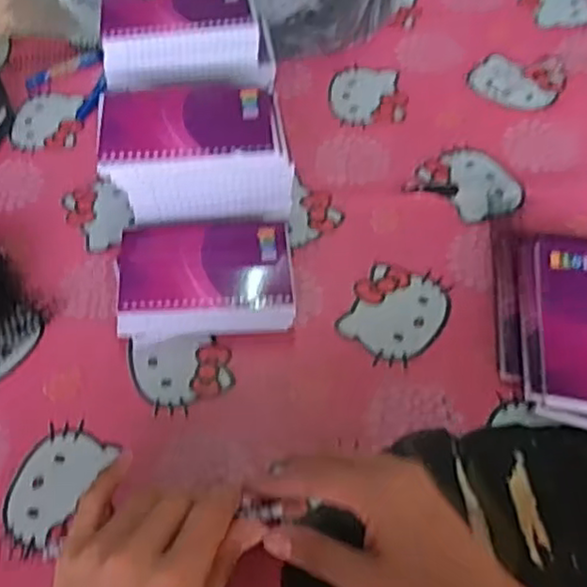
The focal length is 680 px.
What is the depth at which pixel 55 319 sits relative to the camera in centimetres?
52.5

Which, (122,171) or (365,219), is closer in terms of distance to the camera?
(122,171)

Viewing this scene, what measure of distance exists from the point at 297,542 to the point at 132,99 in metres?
0.348

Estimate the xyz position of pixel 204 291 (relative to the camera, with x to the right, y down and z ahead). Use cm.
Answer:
(-6.8, -0.2, 50.4)

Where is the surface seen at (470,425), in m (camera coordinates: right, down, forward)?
(0.119, 0.091, 0.497)

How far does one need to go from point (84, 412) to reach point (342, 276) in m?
0.230

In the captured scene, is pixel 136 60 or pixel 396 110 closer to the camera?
pixel 136 60

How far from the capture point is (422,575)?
34.9 cm

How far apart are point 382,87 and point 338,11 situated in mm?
99

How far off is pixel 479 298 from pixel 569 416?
0.109 m

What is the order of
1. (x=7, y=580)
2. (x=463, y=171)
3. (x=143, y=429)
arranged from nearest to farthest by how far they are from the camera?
1. (x=7, y=580)
2. (x=143, y=429)
3. (x=463, y=171)

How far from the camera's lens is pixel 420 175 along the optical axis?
0.624 metres

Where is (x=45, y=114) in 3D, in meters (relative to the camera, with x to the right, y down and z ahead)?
(-0.252, -0.183, 0.654)

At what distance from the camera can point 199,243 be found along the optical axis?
0.529m

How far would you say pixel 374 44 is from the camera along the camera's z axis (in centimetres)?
72.7

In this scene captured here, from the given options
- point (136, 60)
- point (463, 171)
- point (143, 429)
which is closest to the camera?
point (143, 429)

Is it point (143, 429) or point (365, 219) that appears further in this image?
point (365, 219)

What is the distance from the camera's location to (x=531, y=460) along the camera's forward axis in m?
0.487

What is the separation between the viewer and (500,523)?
46.7 centimetres

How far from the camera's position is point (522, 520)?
0.468 metres

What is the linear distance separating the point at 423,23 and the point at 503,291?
347mm

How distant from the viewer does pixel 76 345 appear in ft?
1.693

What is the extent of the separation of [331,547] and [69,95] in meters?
0.519
